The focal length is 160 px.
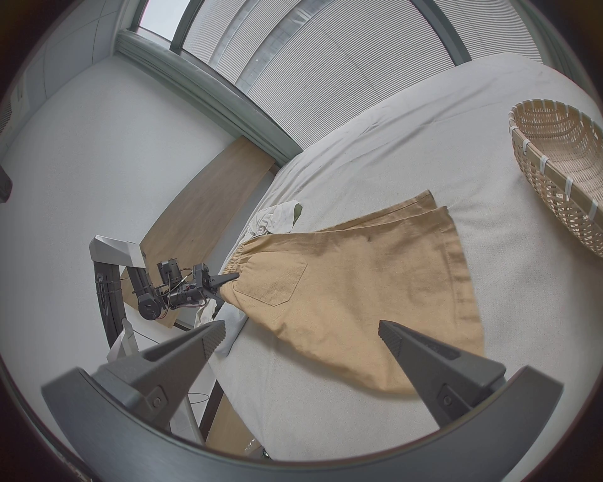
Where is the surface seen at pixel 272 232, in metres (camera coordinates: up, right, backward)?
(0.033, -0.102, -0.588)

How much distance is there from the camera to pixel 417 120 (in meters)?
0.35

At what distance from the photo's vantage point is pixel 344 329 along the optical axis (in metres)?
0.19

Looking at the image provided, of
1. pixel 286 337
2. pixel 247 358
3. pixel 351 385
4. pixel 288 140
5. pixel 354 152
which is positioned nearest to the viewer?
pixel 351 385

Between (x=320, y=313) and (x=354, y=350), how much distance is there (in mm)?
77

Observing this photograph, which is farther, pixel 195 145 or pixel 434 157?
pixel 195 145

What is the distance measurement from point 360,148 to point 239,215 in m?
0.92

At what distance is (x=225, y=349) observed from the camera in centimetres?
37.6

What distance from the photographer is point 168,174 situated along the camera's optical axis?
34.66 inches

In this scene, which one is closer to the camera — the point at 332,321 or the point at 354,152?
the point at 332,321

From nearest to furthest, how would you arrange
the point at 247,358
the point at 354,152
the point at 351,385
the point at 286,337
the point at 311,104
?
the point at 351,385 < the point at 286,337 < the point at 247,358 < the point at 354,152 < the point at 311,104

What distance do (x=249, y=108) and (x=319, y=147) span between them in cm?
67.4

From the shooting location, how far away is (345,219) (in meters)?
0.36

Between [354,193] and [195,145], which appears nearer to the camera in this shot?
[354,193]

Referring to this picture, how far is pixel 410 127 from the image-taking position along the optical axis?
1.157ft

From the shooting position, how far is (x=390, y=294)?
172mm

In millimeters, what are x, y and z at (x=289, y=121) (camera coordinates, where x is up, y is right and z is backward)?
(977, -92, -1138)

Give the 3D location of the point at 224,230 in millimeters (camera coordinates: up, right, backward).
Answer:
(72, -498, -1009)

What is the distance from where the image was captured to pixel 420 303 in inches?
5.87

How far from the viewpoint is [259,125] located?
1106mm

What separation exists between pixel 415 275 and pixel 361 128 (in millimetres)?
738

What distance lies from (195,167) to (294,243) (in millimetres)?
1152

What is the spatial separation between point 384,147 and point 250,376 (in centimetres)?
66.9
